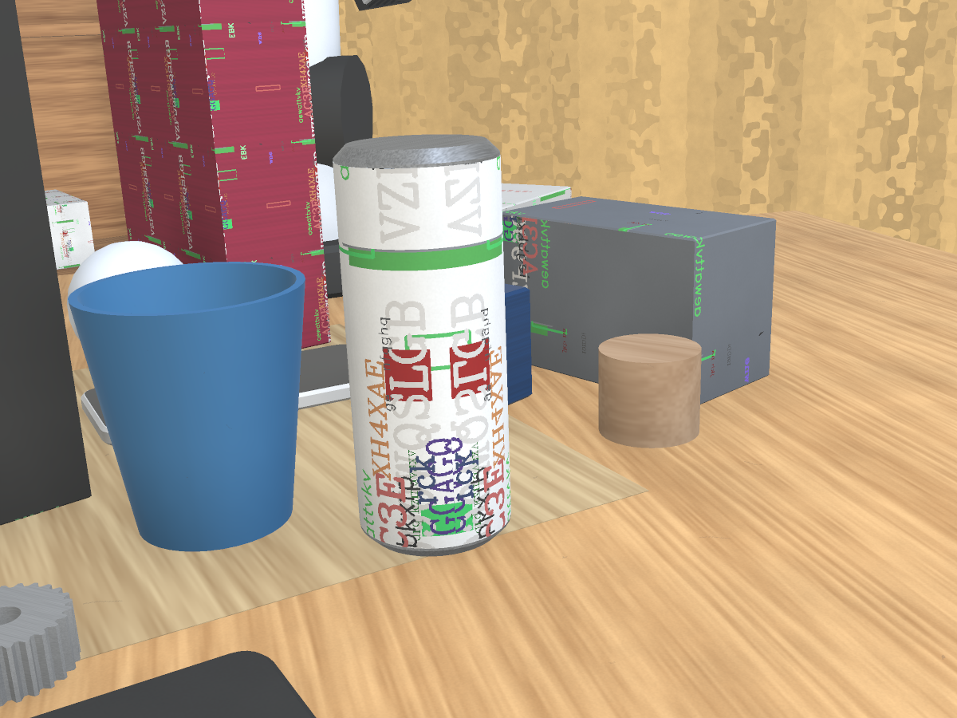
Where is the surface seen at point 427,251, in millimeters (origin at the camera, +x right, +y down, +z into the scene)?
(-15, -32, 325)

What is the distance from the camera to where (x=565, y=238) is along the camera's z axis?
51.8 centimetres

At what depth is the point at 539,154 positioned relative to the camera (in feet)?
11.096

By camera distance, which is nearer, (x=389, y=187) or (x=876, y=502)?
(x=389, y=187)

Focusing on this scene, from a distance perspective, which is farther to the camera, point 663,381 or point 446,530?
point 663,381

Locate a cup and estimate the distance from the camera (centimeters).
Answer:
(199, 395), 34.5 centimeters

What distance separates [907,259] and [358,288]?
21.49 inches

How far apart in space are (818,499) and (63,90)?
1486 millimetres

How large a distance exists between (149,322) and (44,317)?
0.259ft

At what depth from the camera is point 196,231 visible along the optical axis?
0.587 m

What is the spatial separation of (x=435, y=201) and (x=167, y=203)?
34.1cm

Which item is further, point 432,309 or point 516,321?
point 516,321

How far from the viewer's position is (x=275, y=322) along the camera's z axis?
0.352 meters

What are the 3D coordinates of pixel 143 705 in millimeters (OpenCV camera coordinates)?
(-82, 85, 265)

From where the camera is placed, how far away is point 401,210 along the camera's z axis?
12.64 inches

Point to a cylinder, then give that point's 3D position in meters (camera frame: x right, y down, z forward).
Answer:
(649, 390), at (0.069, 0.013, 0.436)

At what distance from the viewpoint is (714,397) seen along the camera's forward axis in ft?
1.631

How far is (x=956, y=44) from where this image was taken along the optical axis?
3.017 meters

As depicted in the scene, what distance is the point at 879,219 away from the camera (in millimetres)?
3203
